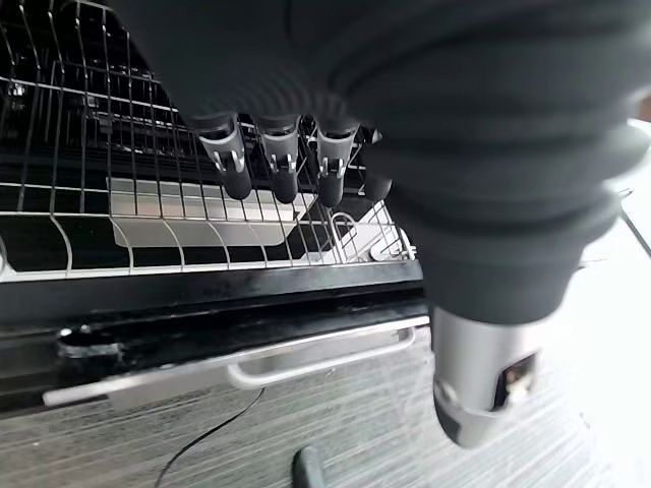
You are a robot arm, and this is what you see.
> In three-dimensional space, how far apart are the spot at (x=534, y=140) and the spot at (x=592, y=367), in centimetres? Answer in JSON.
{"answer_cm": 159.1}
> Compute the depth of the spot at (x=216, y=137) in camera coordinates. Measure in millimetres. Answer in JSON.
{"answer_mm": 131}
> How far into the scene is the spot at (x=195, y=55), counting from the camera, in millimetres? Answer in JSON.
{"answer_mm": 67}
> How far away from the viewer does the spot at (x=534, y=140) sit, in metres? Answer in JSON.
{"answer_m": 0.045}
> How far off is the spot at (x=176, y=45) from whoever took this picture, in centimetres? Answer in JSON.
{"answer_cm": 6.5}
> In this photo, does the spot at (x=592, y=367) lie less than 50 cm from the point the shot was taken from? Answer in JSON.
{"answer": false}
